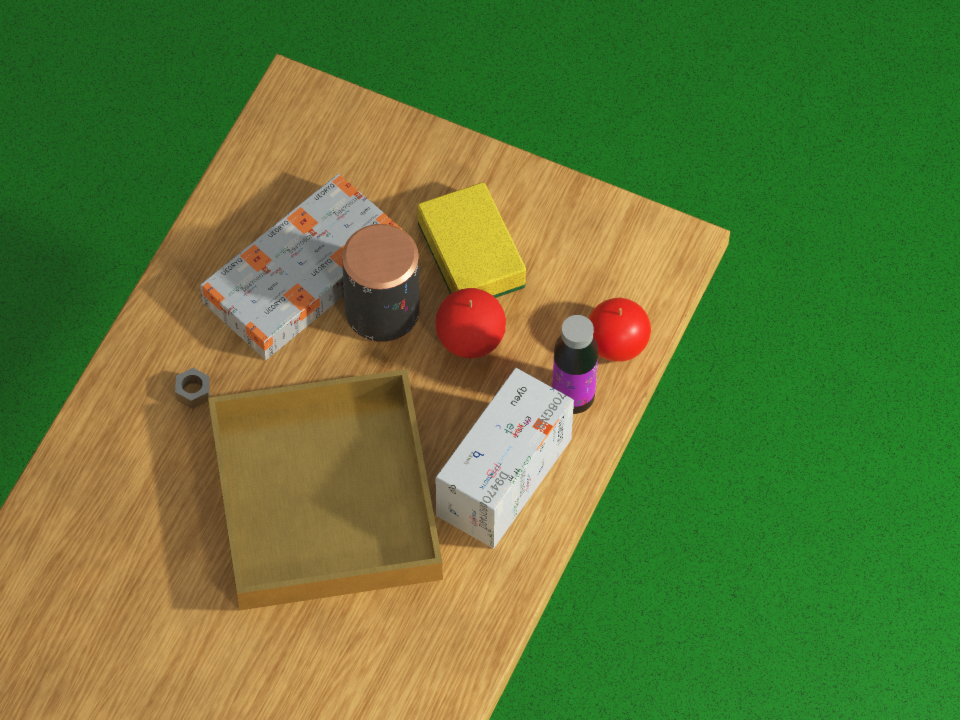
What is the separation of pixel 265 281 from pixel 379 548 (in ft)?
0.993

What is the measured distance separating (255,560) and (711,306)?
3.891 feet

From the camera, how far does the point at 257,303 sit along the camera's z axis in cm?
316.9

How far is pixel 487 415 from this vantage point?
305.7 cm

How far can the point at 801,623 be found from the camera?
12.747 feet

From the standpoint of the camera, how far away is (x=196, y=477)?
10.216 ft

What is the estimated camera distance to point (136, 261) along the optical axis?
4134mm

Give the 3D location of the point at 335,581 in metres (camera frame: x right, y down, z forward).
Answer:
(-0.136, 0.208, 3.025)

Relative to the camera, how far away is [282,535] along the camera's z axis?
3.080m

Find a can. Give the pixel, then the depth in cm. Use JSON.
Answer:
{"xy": [381, 282], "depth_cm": 309.6}

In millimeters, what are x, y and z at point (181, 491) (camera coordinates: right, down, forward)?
(-288, 127, 3106)

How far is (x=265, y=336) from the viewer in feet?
10.338

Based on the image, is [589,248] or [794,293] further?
[794,293]

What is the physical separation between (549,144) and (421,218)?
40.07 inches

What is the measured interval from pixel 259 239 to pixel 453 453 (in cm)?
33.2

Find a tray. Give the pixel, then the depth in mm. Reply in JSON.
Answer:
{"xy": [325, 489], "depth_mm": 3105}

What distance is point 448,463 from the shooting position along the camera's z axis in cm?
303.1

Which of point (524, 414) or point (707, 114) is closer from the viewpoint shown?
point (524, 414)
